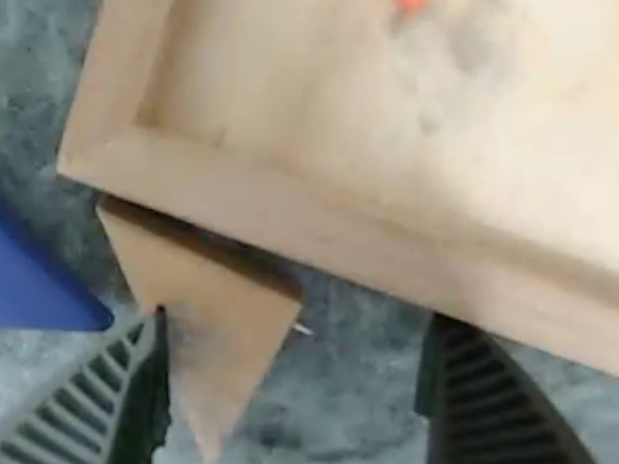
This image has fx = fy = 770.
**Question:** I want to know how far pixel (386, 62) is from the camera. Measure in centimetres.
**Answer:** 11.4 centimetres

**Question:** Please tell me the depth of the plain wooden triangle near (203, 322) as seen from the camera. Measure in centimetres.
**Answer:** 12.1 centimetres

**Question:** Depth estimate for pixel (397, 434), please. Measure in centimetres.
**Answer:** 13.5 centimetres

**Question:** I want to know how far pixel (369, 62) is from the camera. Measure in centimetres.
**Answer:** 11.4 centimetres

**Question:** Could you tell me how far apart pixel (397, 434) and the plain wooden triangle near (203, 322) really are? Measure in centimetres.
**Answer:** 4.1 centimetres

**Question:** What's the 3D distance pixel (242, 136) to pixel (386, 62)? Measure in centimetres.
**Answer:** 2.4 centimetres

**Question:** What's the z-distance of pixel (507, 384) from the camera? Measure in centimetres.
**Answer:** 10.6 centimetres

